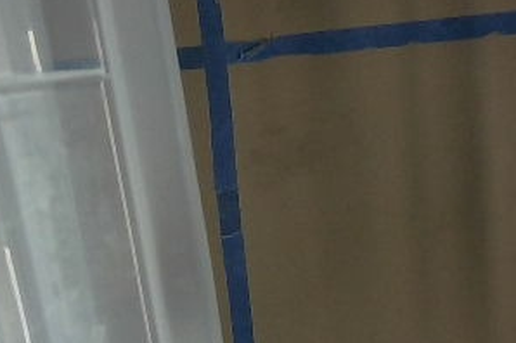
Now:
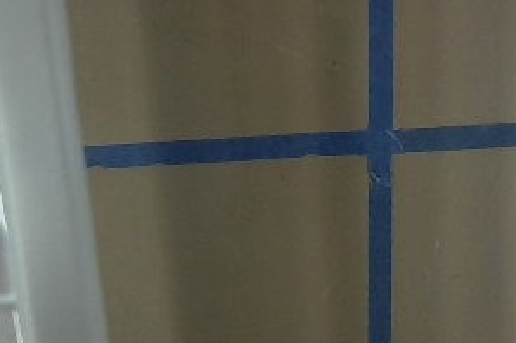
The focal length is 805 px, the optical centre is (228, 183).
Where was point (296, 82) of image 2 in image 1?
out of view
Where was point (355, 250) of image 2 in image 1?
out of view
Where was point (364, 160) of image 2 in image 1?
out of view
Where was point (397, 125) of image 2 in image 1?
out of view
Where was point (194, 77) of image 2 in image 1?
out of view
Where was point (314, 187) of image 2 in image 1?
out of view
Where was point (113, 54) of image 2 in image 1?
out of view
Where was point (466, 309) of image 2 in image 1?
out of view
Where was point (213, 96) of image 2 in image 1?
out of view
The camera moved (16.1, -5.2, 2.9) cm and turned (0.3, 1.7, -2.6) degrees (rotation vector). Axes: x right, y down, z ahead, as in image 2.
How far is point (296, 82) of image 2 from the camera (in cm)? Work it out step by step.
Same point in image 1: out of view, so can't triangulate
Depth by eye ≈ 31.8 cm
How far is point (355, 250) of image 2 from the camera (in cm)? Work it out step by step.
Same point in image 1: out of view, so can't triangulate
Depth by eye ≈ 33.8 cm
